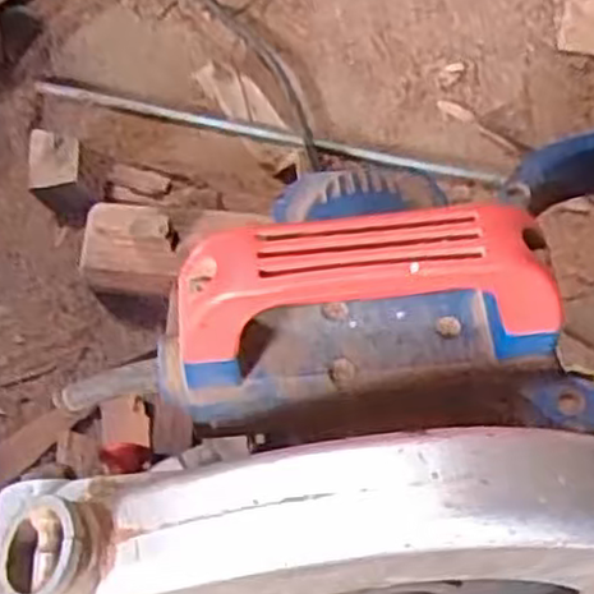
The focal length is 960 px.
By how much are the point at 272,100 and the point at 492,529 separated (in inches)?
17.97

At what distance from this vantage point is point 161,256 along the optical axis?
0.55 meters

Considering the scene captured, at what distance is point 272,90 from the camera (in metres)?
0.69

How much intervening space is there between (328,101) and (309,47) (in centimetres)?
5.6

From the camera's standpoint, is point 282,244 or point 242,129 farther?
point 242,129

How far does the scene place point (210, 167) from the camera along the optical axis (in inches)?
25.69

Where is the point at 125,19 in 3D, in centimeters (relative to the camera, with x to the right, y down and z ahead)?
(-12.7, -20.4, 72.9)

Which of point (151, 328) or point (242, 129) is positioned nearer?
point (151, 328)

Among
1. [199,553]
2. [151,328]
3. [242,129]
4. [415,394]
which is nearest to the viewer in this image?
[199,553]

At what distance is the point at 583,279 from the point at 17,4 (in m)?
0.45

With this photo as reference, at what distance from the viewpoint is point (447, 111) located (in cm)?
68.7

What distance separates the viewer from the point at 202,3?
73.7cm

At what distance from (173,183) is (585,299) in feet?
0.90

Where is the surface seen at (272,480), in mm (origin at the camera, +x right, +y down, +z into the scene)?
(-8, 57, 293)

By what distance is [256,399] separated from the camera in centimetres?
34.3

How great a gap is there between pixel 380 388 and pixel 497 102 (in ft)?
1.34

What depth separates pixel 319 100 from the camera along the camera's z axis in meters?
0.69

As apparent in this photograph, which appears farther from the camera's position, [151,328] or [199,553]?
[151,328]

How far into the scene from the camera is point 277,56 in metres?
0.71

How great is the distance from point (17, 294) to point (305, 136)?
221mm

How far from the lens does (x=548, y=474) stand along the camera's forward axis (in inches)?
11.47

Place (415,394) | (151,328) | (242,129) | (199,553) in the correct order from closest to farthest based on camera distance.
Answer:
1. (199,553)
2. (415,394)
3. (151,328)
4. (242,129)

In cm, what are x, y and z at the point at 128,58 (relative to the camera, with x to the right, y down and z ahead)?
(-12.3, -17.3, 71.3)
